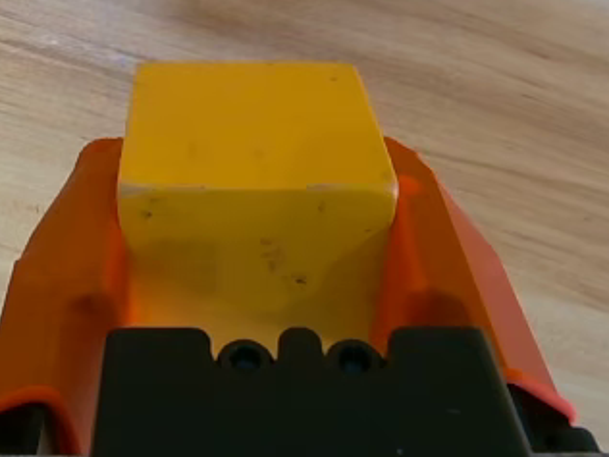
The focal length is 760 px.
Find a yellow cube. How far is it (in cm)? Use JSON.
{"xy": [259, 188], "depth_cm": 11.0}
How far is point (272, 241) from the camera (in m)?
0.115
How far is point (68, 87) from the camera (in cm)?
20.6
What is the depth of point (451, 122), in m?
0.213
